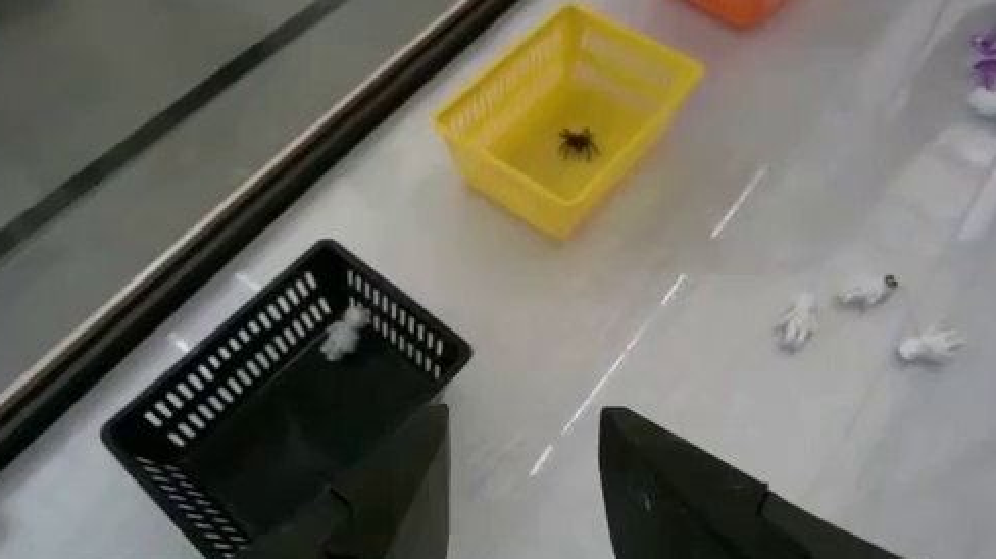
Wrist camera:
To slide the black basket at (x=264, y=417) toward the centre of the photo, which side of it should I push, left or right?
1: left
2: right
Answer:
1
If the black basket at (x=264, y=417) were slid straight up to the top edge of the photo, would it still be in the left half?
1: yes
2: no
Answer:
1
